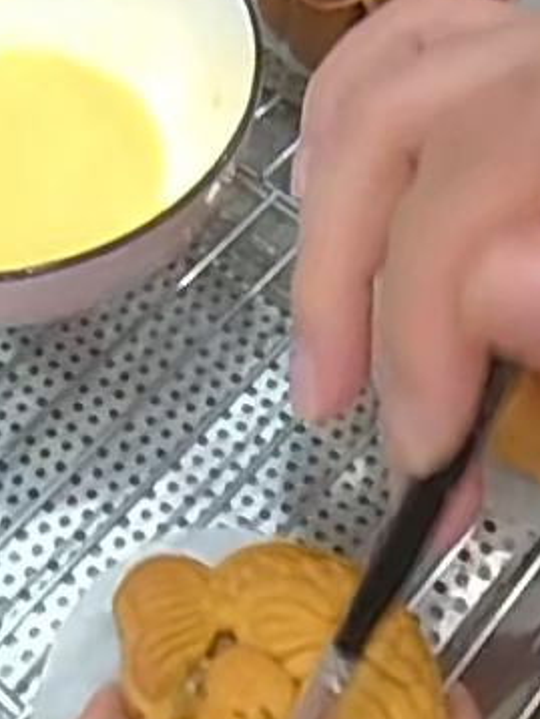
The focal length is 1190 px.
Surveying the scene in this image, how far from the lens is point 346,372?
0.188m

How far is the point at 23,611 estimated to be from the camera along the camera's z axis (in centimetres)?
28.3

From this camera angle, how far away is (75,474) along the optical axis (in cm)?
29.7

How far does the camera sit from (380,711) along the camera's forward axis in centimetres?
21.7

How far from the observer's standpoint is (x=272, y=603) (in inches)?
8.76

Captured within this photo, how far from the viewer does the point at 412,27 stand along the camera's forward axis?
0.203 m

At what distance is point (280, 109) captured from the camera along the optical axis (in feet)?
1.046

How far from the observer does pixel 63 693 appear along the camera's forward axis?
0.245 metres

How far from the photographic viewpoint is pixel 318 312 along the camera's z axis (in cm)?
18.8

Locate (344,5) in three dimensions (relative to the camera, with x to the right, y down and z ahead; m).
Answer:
(0.020, -0.093, 0.309)
